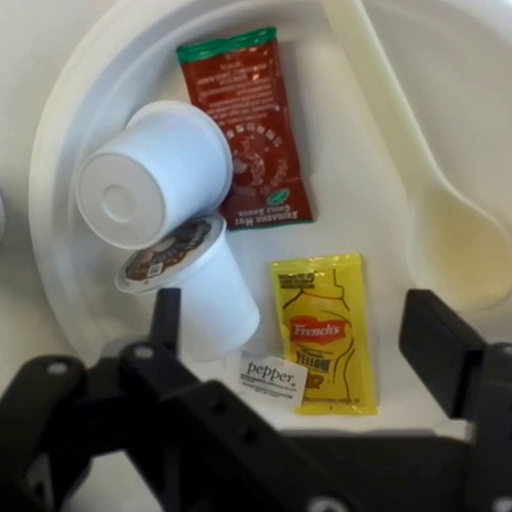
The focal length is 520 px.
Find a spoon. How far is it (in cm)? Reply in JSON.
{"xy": [454, 241], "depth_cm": 20.1}
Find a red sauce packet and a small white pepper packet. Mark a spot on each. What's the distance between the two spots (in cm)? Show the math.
Red sauce packet: at (252, 134), depth ≈ 20.1 cm
Small white pepper packet: at (270, 377), depth ≈ 24.6 cm
Offset across the image ≈ 10.5 cm
Depth offset = 24.6 − 20.1 = 4.5 cm
Total distance = √(offset across the image² + depth offset²) = √(10.5² + 4.5²) = 11.4 cm
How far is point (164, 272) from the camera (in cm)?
19.1
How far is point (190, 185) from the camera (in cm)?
18.7
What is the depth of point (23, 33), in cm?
21.7
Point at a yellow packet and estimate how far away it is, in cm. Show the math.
Location: (330, 321)
Opposite edges: (281, 341), (367, 333)
Apparent size = √((367 − 281)² + (341 − 333)²) = 86 px
Actual size ≈ 3.8 cm
Depth = focal length × actual size ÷ apparent size = 520 × 3.8 ÷ 86 = 23.0 cm
